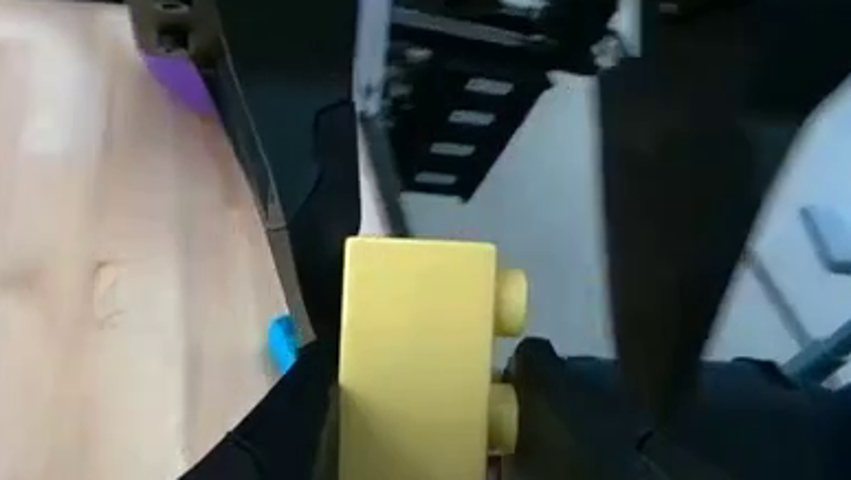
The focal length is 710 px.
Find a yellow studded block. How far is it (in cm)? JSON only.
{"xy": [434, 300], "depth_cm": 8.9}
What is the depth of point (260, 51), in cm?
9.4
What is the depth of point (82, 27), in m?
0.511
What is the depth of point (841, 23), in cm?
11.1
